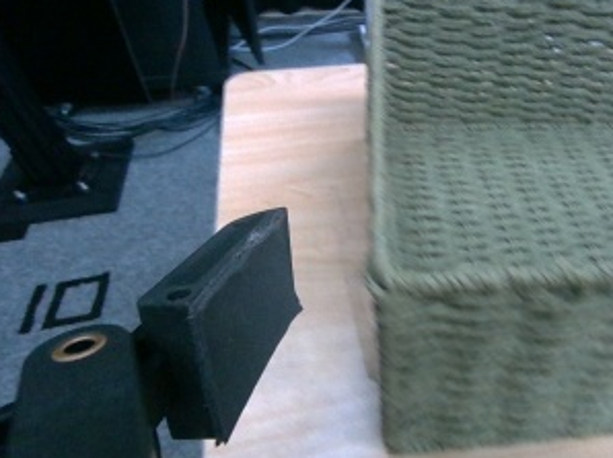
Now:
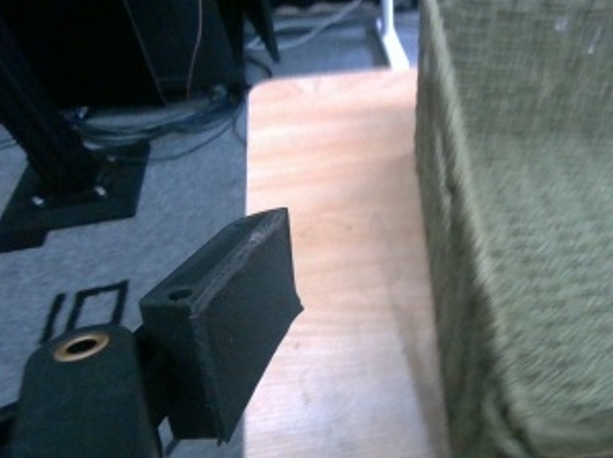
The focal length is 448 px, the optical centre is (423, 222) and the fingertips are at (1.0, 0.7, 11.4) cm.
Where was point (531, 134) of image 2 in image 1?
[477, 118]
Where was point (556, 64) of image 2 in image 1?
[494, 57]
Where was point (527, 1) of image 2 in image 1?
[464, 1]
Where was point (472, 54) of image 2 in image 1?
[417, 47]
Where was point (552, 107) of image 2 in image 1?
[493, 95]
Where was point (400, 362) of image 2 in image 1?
[346, 304]
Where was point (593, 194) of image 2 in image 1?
[527, 171]
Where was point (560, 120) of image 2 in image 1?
[502, 106]
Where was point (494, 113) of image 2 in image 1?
[443, 100]
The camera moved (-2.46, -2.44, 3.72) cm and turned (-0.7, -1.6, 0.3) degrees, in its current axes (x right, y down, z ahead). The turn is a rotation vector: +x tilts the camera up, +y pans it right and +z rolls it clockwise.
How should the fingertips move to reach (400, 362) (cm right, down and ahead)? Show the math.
Same point in image 1: (346, 304)
Lens distortion: small
Corrected for the turn = (346, 304) rotated by (0.7, 1.6, -0.3) degrees = (359, 298)
Shift in y = 298 - 362 = -64 px
Pixels from centre = 298 - 222 = 76 px
Depth = (focal length * move down - pixels from centre * move ahead) / shift = (448 * (-2.44) - 76 * 3.72) / (-64) = (-1093.12 - 282.72) / (-64) = -1375.84 / (-64) = 21.5 cm
Right of the camera = (x - centre x) * depth / focal length = (400 - 423) * 21.5 / 448 = -1.1 cm
Down from the camera = (y - centre y) * depth / focal length = (362 - 222) * 21.5 / 448 = 6.7 cm
Offset = (right, down, depth) - fingertips = (-1.1, 6.7, 21.5) - (1.0, 0.7, 11.4) = (-2.1, 6.0, 10.1) cm
If I closed now, would that point be between the fingertips? no
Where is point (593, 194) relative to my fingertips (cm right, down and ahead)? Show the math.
Same point in image 1: (527, 171)
Lens distortion: small
Corrected for the turn = (527, 171) rotated by (0.7, 1.6, -0.3) degrees = (540, 164)
Shift in x = 540 - 593 = -53 px
Pixels from centre = 540 - 423 = 117 px
Depth = (focal length * move right - pixels from centre * move ahead) / shift = (448 * (-2.46) - 117 * 3.72) / (-53) = (-1102.08 - 435.24) / (-53) = -1537.32 / (-53) = 29.0 cm
Right of the camera = (x - centre x) * depth / focal length = (593 - 423) * 29.0 / 448 = 11.0 cm
Down from the camera = (y - centre y) * depth / focal length = (194 - 222) * 29.0 / 448 = -1.8 cm
Offset = (right, down, depth) - fingertips = (11.0, -1.8, 29.0) - (1.0, 0.7, 11.4) = (10.0, -2.5, 17.6) cm
If I closed now, would that point be between the fingertips? no
